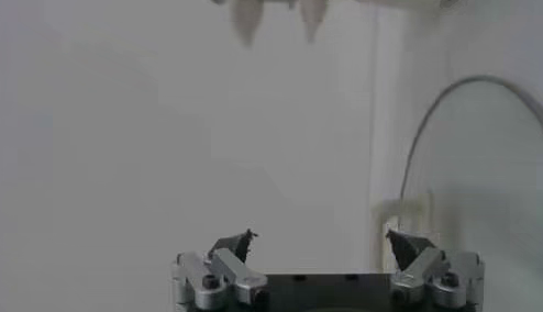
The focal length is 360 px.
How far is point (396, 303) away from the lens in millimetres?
148

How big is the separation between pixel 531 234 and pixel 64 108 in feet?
2.200

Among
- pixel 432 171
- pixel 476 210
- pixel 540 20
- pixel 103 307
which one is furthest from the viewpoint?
pixel 103 307

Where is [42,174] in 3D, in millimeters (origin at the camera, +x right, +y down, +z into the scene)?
(-378, 30, 627)

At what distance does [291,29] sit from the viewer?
63.7 cm

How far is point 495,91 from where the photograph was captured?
0.822 feet

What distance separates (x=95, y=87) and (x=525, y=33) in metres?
0.620

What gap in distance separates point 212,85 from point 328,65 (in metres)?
0.205

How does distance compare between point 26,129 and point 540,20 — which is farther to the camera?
point 26,129

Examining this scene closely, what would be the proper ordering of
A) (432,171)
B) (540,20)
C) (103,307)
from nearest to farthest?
(540,20), (432,171), (103,307)

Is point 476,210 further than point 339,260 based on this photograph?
No

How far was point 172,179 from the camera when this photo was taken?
2.066 feet

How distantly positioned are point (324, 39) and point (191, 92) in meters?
0.250

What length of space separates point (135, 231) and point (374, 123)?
0.439 meters

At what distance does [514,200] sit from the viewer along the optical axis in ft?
0.724

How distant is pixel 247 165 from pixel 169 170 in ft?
0.433

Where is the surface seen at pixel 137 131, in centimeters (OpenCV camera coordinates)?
(-22.5, -4.2, 63.1)

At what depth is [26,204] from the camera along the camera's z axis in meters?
0.625

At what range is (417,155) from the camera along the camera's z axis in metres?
0.399

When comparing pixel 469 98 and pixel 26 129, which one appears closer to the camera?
pixel 469 98

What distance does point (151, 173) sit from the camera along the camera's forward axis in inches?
24.79

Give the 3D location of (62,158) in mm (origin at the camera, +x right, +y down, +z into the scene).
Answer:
(-347, 5, 628)

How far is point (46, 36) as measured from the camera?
0.632 meters
